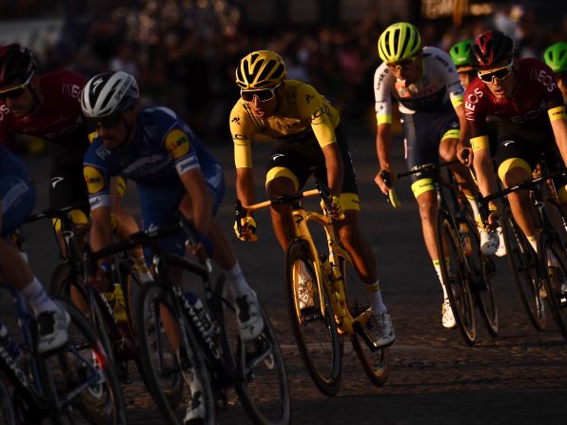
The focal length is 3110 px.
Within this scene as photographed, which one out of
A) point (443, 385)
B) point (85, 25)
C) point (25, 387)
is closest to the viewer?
point (25, 387)

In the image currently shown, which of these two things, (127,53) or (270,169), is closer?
(270,169)

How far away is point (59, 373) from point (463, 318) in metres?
6.14

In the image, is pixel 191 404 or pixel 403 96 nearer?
pixel 191 404

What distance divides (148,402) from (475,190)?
606cm

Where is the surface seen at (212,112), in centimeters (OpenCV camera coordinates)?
(-132, -185, 5778)

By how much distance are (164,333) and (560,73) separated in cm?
896

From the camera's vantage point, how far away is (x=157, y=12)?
6943cm

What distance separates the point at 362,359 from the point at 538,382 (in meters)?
0.97

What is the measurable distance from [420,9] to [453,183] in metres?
50.9

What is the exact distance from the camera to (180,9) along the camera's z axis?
6850 cm

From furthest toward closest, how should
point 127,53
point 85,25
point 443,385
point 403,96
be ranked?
1. point 85,25
2. point 127,53
3. point 403,96
4. point 443,385

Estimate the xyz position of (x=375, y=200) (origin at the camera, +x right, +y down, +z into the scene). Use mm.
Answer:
(1116, -150, 37845)

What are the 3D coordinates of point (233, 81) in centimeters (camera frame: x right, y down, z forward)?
(-93, -243, 5772)

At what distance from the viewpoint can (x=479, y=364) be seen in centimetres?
1820

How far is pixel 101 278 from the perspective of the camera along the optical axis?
1444cm

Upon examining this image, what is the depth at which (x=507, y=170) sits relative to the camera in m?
19.4

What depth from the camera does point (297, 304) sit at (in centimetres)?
1645

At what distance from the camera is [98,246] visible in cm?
1540

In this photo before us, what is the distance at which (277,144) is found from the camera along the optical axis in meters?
18.3

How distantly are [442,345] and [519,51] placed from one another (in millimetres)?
39329

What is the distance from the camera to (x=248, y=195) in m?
17.4

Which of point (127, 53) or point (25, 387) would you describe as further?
point (127, 53)
